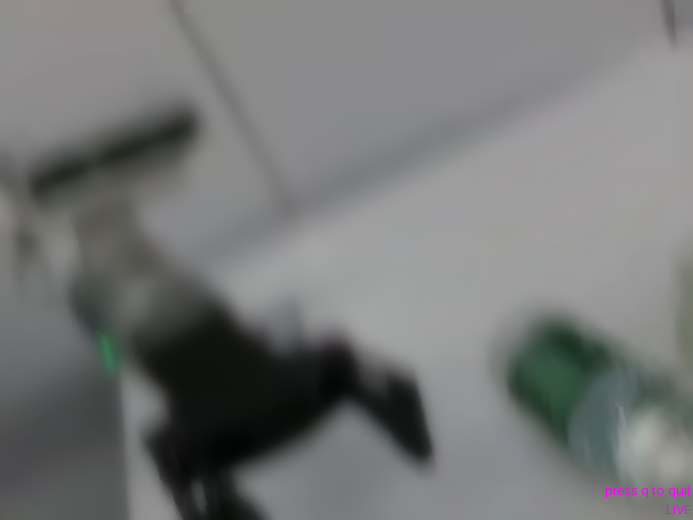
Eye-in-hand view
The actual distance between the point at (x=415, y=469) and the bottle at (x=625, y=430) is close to 13.9 cm.
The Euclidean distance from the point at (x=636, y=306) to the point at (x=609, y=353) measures 13.3 cm.
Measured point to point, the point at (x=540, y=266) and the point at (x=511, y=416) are 16.9 cm apart.
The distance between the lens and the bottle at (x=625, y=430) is 45.4 cm.
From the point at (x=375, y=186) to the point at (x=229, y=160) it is 14.4 cm.
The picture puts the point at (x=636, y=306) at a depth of 59.4 cm.
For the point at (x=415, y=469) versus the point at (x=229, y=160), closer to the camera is the point at (x=415, y=469).
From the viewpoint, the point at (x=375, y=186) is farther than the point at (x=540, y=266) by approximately 22.3 cm.
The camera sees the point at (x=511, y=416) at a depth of 55.1 cm.
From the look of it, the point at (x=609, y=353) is 47.4 cm from the camera.
